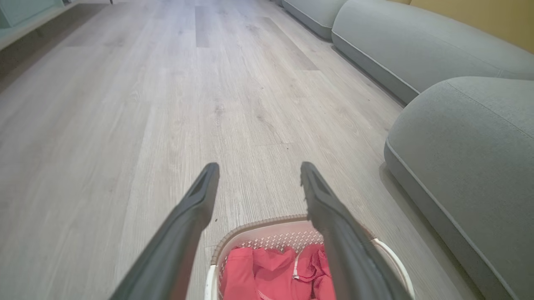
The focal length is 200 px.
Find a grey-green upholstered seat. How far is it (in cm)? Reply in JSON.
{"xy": [467, 141], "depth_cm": 43.2}
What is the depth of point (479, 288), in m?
0.426
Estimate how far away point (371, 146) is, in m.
0.817
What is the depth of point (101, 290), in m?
0.392
